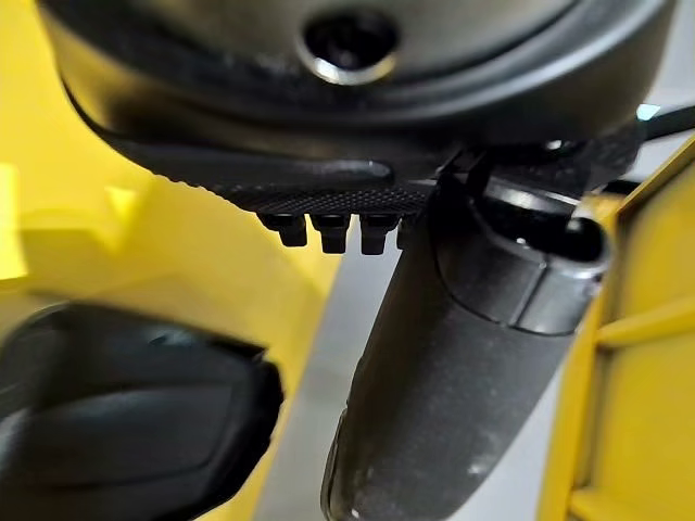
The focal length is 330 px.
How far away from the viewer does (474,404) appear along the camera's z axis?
58 mm

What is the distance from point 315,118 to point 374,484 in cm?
7.4

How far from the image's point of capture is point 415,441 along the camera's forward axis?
0.064 m

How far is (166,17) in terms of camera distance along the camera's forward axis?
4.0 cm

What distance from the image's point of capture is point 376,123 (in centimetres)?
4.5

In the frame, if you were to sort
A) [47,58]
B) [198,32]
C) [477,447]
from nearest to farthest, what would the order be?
1. [198,32]
2. [477,447]
3. [47,58]

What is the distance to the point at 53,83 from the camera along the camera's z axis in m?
0.118

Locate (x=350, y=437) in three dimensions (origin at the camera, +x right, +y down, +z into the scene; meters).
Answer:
(-0.003, 0.037, 0.074)

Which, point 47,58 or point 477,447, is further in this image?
point 47,58

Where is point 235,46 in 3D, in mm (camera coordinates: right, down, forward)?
(-16, -29, 42)

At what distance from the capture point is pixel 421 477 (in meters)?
0.067

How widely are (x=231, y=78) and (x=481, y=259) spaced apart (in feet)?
0.138

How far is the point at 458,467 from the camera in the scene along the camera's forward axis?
64mm

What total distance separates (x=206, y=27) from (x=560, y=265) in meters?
0.056

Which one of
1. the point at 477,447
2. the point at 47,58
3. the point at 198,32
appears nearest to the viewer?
the point at 198,32

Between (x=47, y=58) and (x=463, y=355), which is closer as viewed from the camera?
(x=463, y=355)

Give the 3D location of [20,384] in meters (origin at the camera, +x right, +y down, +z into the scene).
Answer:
(-0.146, 0.047, 0.138)

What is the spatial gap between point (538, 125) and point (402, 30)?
2.2cm

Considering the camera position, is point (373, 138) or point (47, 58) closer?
point (373, 138)

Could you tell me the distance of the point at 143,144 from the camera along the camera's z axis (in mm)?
55

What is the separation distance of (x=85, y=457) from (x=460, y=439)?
0.203 meters

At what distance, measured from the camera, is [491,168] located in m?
0.050
